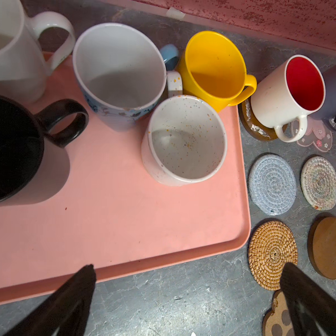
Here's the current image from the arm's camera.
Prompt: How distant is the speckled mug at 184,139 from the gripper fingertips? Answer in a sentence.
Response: The speckled mug at 184,139 is located 216 millimeters from the end effector's fingertips.

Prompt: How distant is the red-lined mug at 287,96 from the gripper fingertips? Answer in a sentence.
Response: The red-lined mug at 287,96 is located 270 millimeters from the end effector's fingertips.

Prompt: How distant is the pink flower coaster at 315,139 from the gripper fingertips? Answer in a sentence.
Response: The pink flower coaster at 315,139 is located 431 millimeters from the end effector's fingertips.

